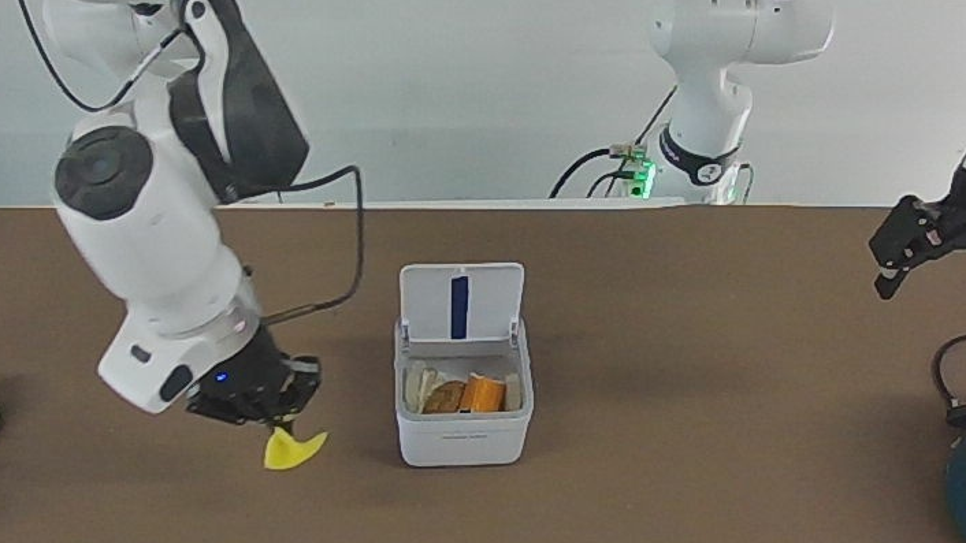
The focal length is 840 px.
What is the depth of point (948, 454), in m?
1.006
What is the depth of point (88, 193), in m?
0.527
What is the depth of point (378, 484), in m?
0.974
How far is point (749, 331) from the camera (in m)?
1.112
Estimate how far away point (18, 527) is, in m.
0.939
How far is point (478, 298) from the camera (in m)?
0.940
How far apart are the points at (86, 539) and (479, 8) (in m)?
1.267
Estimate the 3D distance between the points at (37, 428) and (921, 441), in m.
1.073
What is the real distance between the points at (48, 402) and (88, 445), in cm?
8.5
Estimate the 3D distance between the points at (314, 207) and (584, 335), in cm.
44.3
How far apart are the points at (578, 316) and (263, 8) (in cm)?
98.4
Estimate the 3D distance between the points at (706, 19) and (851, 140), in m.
1.056
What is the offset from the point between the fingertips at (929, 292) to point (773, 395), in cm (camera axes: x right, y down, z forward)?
-2.6, 10.3, 29.4
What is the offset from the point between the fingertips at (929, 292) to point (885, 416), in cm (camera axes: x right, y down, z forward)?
11.0, 12.9, 28.4
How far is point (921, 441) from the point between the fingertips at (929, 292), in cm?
34.0
